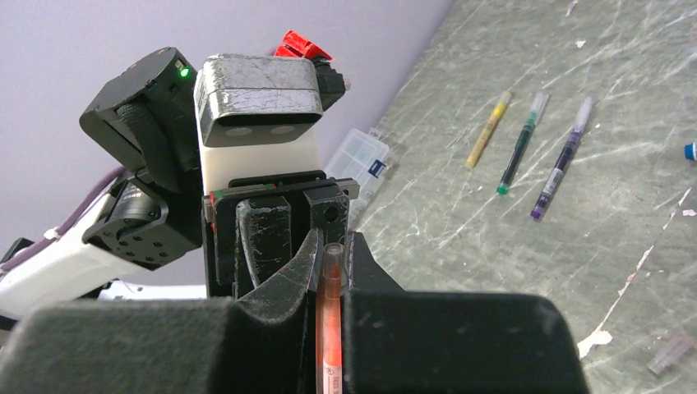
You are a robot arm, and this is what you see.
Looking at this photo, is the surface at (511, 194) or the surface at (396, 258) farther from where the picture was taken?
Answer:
the surface at (396, 258)
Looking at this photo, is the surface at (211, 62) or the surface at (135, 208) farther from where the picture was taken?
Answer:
the surface at (135, 208)
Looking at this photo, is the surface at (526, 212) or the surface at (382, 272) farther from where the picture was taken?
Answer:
the surface at (526, 212)
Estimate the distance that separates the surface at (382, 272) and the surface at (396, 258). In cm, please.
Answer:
42.0 cm
